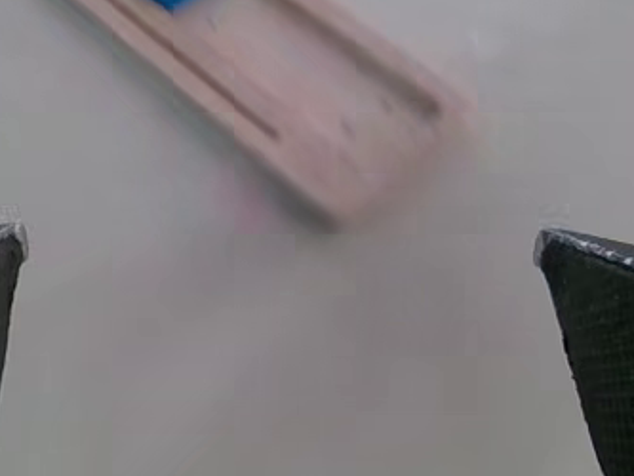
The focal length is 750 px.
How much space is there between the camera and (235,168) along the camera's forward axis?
0.721ft

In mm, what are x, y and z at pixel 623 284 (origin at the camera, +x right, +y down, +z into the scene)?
(33, 5, 86)

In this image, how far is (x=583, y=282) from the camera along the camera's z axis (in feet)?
0.315

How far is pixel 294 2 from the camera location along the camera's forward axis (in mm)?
254

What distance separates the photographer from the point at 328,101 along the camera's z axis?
233mm

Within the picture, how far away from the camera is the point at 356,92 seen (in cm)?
23.5

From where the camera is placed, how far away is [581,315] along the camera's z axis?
0.320 ft

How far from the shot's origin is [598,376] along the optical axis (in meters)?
0.093

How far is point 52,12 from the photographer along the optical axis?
9.92 inches

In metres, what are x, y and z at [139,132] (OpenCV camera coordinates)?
(-0.055, -0.033, 0.226)

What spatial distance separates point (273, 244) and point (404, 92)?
0.067 metres

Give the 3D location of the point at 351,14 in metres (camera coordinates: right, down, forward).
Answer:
(0.011, -0.075, 0.252)

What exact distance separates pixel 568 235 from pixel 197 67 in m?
0.162

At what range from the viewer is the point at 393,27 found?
24.9 centimetres
